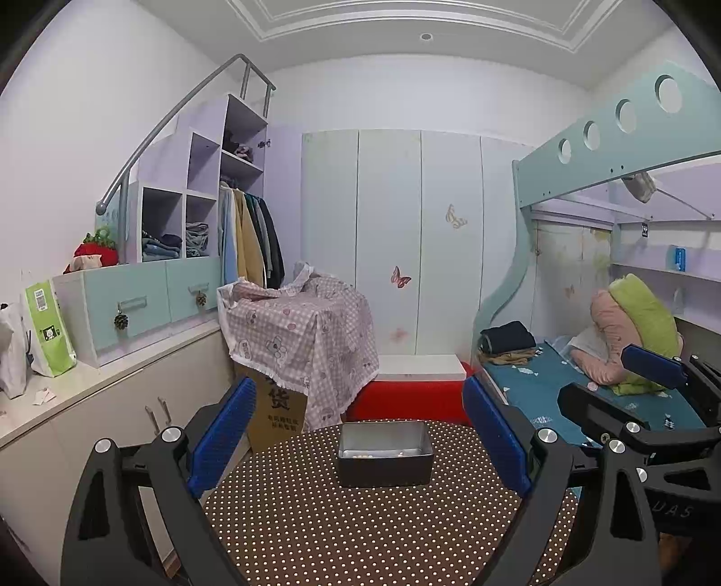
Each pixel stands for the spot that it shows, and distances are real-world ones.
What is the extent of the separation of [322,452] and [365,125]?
185.4 centimetres

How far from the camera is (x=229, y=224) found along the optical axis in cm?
122.9

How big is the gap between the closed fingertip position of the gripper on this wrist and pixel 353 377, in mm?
1329

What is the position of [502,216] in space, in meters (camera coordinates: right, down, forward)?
(0.910, -0.560, 1.583)

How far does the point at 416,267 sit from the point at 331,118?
118.7cm

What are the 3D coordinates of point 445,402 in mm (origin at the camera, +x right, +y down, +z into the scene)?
(476, 569, 1468)

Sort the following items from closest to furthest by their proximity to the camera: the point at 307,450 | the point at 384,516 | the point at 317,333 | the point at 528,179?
the point at 384,516
the point at 307,450
the point at 317,333
the point at 528,179

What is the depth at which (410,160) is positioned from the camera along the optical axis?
1.61 m

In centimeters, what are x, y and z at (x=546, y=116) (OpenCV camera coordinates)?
(138.5, -139.9, 139.5)

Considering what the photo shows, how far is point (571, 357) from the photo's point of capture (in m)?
1.34

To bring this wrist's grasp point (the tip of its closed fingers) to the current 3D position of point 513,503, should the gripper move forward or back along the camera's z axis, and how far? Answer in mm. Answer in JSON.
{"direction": "forward", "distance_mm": 161}

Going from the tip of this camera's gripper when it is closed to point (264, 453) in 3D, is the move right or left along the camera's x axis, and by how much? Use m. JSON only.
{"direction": "left", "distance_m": 0.182}

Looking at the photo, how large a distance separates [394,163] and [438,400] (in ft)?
4.81

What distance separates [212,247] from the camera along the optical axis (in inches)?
48.10

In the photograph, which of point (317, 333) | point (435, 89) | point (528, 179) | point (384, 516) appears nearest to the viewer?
point (384, 516)

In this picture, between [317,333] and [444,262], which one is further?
[444,262]

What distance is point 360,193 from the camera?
1.68 meters

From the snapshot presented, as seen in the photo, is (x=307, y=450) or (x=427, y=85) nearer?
(x=307, y=450)

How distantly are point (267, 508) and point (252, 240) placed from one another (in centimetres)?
130.5

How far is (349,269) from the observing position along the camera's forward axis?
1772mm

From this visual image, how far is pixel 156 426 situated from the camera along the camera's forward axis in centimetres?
65.3

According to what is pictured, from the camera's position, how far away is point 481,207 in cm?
159.7

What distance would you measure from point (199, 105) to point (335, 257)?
132.5cm

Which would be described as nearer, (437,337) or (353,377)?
(353,377)

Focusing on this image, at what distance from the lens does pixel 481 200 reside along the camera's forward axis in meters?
1.59

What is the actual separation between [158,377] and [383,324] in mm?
1368

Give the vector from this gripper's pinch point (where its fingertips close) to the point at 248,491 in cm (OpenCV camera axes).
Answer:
(-18.0, 26.5, 21.1)
